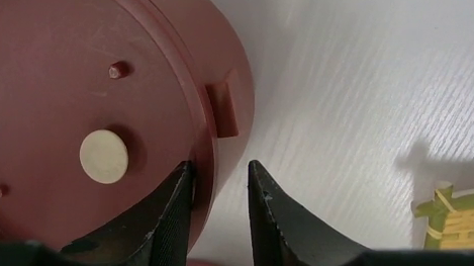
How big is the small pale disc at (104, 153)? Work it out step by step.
Physical size ≈ 2.2 cm
Edge pixels: (104, 129), (104, 183)
Apparent size = 183 - 129 = 54 px
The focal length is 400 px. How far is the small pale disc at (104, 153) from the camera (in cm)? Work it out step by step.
Distance from the camera = focal length · physical size / apparent size = 400 · 2.2 / 54 = 16.3 cm
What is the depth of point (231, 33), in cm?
21.4
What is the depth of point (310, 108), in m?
0.225
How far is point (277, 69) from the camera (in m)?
0.224
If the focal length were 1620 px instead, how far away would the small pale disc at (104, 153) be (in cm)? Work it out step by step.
Distance from the camera = focal length · physical size / apparent size = 1620 · 2.2 / 54 = 66.0 cm
